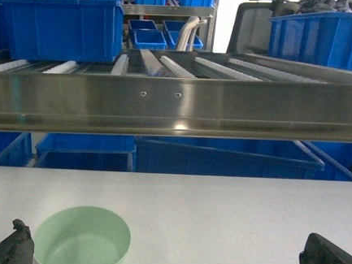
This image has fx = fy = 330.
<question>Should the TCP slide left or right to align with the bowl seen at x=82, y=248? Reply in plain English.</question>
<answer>With respect to the fingers, the bowl seen at x=82, y=248 is located on the left.</answer>
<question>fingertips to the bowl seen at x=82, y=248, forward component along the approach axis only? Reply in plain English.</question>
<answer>In the pointing direction, the distance still to close between the jaws and the bowl seen at x=82, y=248 is 0.248 m.</answer>
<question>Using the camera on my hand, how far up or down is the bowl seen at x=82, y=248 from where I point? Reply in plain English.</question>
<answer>The gripper's vertical error to the bowl seen at x=82, y=248, expressed in its own frame, is 0.247 m down.</answer>
